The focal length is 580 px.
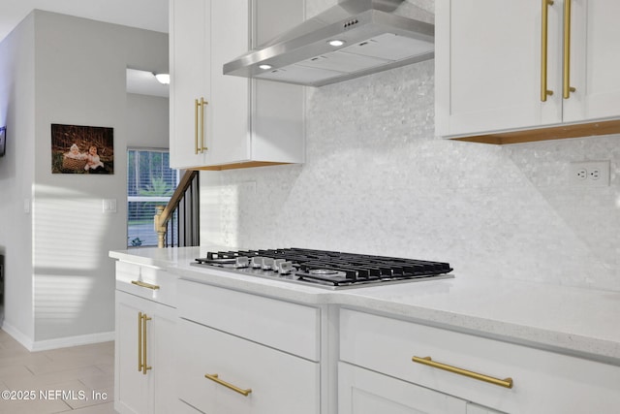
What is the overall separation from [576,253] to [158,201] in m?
8.01

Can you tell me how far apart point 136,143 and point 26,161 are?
3706 mm

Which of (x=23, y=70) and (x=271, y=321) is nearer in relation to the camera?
(x=271, y=321)

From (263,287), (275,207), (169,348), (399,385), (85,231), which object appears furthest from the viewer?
(85,231)

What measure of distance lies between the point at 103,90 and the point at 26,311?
6.45 feet

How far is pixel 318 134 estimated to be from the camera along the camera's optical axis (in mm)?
2785

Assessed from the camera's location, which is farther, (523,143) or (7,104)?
(7,104)

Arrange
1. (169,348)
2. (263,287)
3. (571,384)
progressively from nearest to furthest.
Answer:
(571,384) → (263,287) → (169,348)

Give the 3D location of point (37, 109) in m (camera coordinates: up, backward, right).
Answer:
(0.79, -4.70, -2.20)

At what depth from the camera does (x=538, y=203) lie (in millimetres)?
1867

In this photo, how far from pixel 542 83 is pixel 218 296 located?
129 cm

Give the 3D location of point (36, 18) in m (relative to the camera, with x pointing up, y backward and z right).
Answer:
(1.51, -4.69, -2.21)

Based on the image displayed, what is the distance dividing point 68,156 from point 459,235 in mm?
3746

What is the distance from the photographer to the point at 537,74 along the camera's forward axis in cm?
151

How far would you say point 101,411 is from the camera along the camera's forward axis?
328 centimetres

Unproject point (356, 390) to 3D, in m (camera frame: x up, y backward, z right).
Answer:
(-0.51, -1.60, 0.13)

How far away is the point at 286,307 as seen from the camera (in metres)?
1.78

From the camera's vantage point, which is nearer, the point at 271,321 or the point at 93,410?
the point at 271,321

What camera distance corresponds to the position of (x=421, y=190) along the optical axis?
2.26m

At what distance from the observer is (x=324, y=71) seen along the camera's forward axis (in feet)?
8.03

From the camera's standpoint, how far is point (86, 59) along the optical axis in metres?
4.92

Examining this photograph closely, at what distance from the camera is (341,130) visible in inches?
105

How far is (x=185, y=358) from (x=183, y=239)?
209 cm
